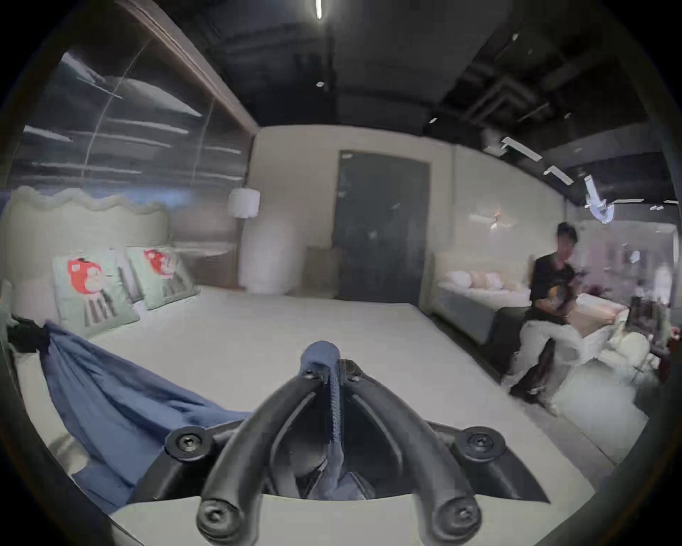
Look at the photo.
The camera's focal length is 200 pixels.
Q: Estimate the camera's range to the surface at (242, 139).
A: Roughly 226 centimetres.
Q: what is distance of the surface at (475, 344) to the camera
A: I'd estimate 157 centimetres.
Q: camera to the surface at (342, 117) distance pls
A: It's roughly 240 centimetres from the lens.
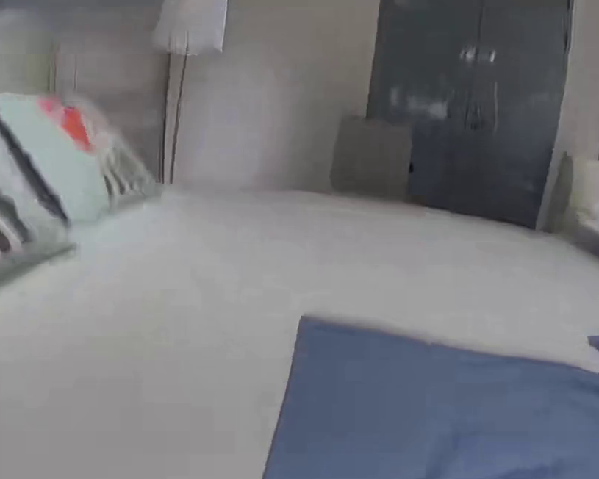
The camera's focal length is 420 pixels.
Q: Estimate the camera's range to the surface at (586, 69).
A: Roughly 261 centimetres.
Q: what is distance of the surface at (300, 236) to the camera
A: I'd estimate 89 centimetres.
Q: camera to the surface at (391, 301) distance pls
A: It's roughly 60 centimetres from the lens.
